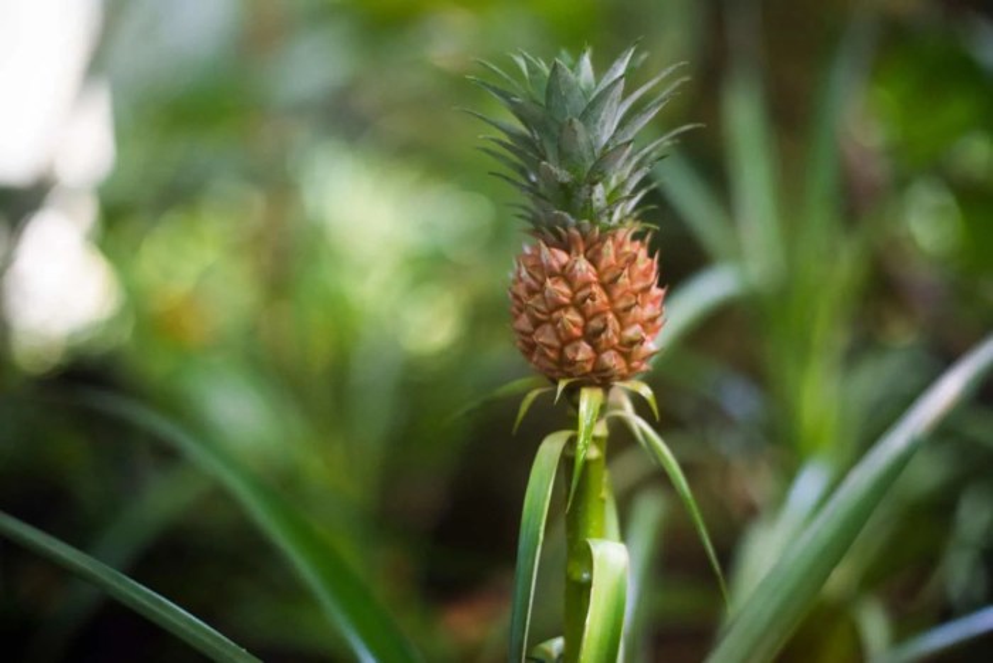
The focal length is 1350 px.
How far should the jaws open to grab the pineapple crown located at [578, 138]?
[1] 6 cm
[2] 9 cm
[2] 9 cm
What is the distance between the pineapple crown located at [578, 138] and the pineapple located at [582, 216], measured point to point?
[1] 13 cm
[2] 7 cm
[3] 4 cm
[4] 2 cm
[3] 4 cm
How long does the pineapple located at [582, 216] measure from end to end?
[1] 14 cm
[2] 9 cm
[3] 6 cm
[4] 23 cm
[1] 14 cm
What's the z-distance of the pineapple located at [582, 216] from the camera?
[1] 61 cm
[2] 129 cm
[1] 61 cm
